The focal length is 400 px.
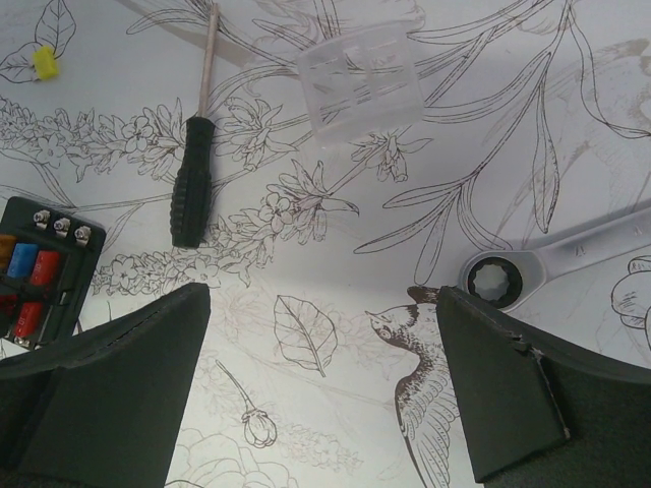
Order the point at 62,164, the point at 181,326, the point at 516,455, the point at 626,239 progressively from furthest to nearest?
the point at 62,164 → the point at 626,239 → the point at 181,326 → the point at 516,455

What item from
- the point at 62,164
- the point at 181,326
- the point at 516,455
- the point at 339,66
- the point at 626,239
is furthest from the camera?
the point at 62,164

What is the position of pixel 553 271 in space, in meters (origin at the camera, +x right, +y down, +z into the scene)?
(0.112, 0.013, 0.197)

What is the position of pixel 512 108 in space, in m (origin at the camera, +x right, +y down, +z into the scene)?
(0.097, -0.073, 0.210)

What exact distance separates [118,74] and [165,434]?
0.23 metres

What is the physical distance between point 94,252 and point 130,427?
0.610 feet

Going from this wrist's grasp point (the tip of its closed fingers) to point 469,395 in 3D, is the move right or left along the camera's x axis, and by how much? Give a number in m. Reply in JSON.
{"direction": "right", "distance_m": 0.048}

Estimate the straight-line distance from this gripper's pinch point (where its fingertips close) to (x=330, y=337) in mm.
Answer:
77

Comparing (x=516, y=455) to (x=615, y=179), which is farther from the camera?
(x=615, y=179)

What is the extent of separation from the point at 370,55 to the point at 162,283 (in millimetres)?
178

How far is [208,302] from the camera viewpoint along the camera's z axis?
0.15 meters

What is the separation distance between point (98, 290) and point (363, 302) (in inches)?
6.36

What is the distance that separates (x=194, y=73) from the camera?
0.784 ft

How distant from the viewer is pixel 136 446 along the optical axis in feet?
0.30

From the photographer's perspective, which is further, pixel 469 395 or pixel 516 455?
pixel 469 395

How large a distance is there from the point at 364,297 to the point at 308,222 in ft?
0.17

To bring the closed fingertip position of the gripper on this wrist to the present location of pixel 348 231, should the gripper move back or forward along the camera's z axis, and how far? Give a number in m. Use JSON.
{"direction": "forward", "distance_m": 0.072}

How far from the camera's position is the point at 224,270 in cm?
23.0

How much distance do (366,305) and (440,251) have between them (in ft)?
0.16

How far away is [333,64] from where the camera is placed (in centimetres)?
22.6

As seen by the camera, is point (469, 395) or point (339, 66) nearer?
point (469, 395)

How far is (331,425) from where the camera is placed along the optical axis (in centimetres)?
21.7

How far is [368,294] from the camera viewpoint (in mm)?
217

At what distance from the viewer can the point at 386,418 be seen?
0.698 ft

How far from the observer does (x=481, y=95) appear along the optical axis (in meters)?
0.21

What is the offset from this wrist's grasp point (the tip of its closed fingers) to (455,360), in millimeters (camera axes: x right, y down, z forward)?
(47, 20, -17)

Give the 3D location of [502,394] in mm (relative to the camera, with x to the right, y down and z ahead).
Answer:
(43, 37, 98)
